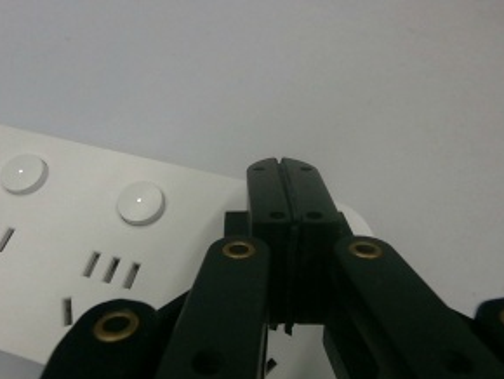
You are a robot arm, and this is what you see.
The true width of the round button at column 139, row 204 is 14 mm.
